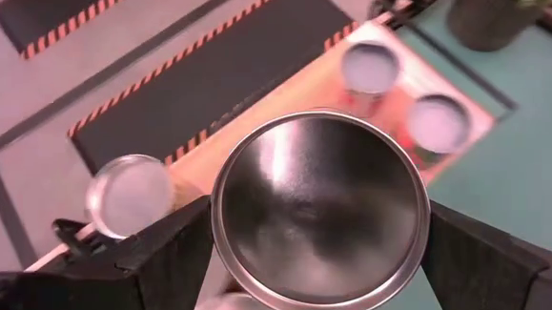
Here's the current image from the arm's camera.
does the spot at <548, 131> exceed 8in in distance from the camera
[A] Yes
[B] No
A

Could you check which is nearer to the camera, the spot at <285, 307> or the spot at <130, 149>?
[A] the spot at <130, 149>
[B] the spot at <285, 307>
B

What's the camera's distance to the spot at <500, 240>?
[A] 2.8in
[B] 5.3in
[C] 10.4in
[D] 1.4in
A

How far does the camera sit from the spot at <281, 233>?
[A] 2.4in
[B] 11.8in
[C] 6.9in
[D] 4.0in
D

